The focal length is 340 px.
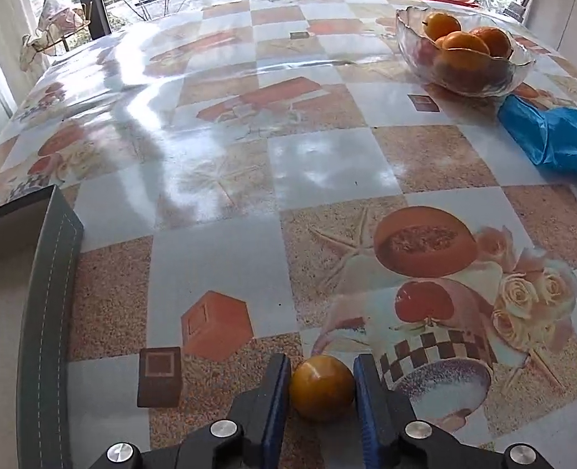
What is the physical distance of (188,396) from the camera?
11.8 cm

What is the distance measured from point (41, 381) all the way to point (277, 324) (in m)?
0.10

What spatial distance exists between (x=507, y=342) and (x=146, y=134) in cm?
25.5

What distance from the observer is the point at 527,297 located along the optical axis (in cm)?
13.2

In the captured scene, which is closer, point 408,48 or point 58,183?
point 58,183

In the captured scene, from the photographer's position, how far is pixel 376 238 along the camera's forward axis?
0.16m

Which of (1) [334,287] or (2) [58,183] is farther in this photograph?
(2) [58,183]

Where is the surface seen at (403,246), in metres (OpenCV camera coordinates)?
(0.054, 0.005, 0.154)

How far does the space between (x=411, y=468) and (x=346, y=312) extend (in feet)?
0.26

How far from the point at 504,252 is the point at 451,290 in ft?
0.14

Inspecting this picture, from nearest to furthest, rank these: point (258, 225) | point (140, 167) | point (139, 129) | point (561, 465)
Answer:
point (561, 465) → point (258, 225) → point (140, 167) → point (139, 129)

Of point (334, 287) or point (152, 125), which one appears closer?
point (334, 287)

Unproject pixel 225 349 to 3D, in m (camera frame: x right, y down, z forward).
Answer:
(-0.026, 0.045, 0.130)

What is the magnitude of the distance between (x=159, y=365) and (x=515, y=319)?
15.7 cm

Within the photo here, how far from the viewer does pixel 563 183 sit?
0.18 metres

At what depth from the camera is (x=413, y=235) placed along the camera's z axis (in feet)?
0.52

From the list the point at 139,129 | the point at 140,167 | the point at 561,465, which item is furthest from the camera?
the point at 139,129

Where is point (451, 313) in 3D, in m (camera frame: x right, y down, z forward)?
(0.069, 0.033, 0.131)

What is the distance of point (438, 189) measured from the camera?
17.6 centimetres

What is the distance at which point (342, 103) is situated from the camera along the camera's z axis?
0.23m

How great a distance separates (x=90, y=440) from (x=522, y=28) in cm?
70.6

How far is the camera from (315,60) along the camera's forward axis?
281 millimetres

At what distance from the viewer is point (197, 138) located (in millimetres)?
217
